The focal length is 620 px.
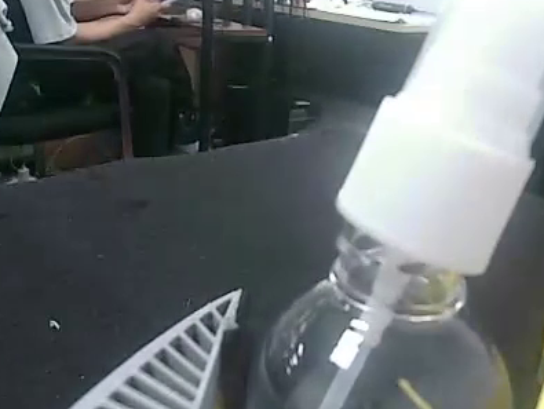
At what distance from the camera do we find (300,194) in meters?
0.402

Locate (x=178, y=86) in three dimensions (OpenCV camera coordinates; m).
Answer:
(-0.288, -0.366, 1.953)

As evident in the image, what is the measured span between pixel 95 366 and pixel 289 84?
2.015 metres

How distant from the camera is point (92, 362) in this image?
0.766 feet

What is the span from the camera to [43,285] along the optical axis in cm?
27.7

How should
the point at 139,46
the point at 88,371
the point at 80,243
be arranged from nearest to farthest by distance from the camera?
the point at 88,371 → the point at 80,243 → the point at 139,46

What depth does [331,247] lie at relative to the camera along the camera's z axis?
0.339 m

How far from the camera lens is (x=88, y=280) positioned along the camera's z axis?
11.25 inches

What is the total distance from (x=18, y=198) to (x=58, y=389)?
0.169m

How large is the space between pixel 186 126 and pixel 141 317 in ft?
5.884

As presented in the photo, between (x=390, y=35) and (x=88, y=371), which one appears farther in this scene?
(x=390, y=35)

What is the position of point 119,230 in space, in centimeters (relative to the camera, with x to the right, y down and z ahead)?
(-7.9, 1.4, 33.3)

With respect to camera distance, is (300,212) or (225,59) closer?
(300,212)

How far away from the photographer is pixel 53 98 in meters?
1.756

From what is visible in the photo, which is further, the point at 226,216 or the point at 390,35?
the point at 390,35

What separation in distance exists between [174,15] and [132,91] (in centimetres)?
33.6

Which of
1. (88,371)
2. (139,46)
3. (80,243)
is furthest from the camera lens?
(139,46)

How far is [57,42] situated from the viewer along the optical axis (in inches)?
65.96

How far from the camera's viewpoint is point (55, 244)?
31.4 centimetres

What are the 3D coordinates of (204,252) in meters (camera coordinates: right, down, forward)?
(-0.034, 0.024, 0.321)

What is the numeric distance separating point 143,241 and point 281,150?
7.15 inches

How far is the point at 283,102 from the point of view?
2170mm

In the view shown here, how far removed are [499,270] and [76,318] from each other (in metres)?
0.212
